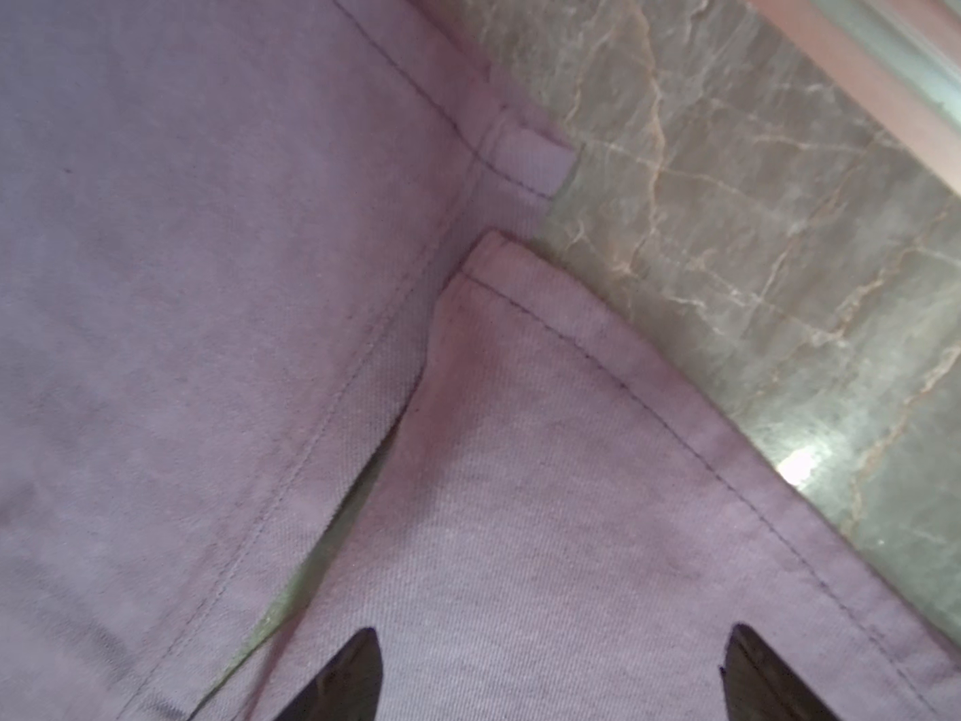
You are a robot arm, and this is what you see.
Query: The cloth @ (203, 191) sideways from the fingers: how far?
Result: 10.1 cm left, more or less.
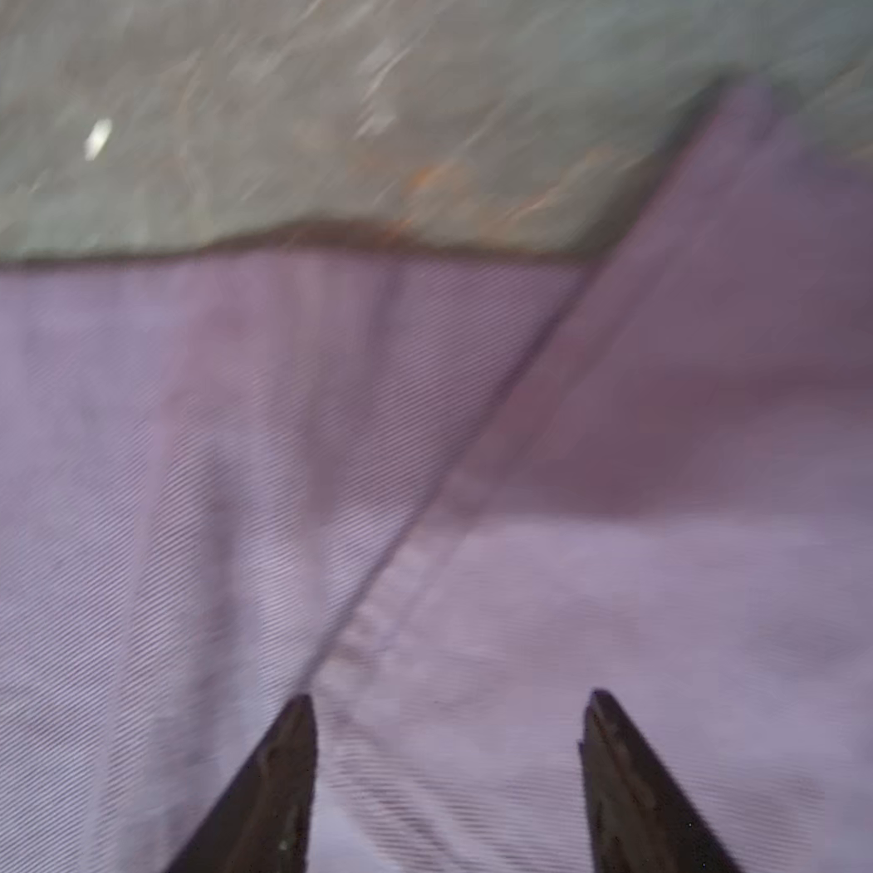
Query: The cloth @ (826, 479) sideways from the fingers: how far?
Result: 11.4 cm right, more or less.
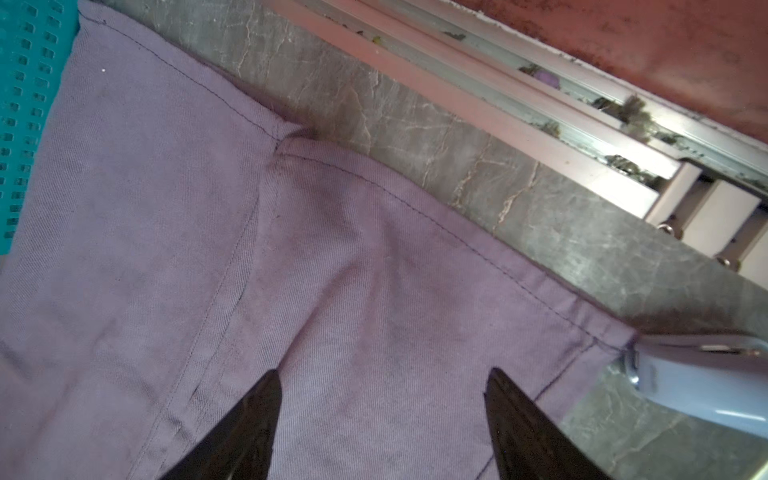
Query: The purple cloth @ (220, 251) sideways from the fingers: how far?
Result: 11.3 cm left, more or less.
